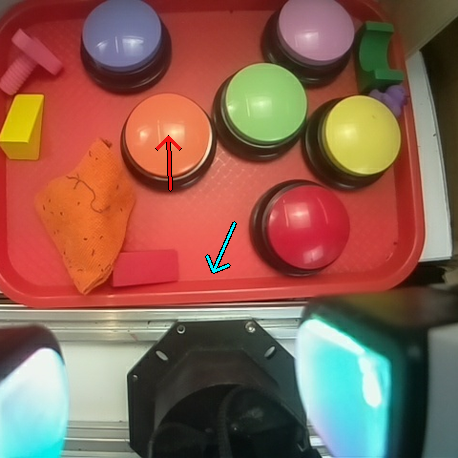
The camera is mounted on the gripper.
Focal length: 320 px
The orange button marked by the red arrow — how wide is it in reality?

Around 0.079 metres

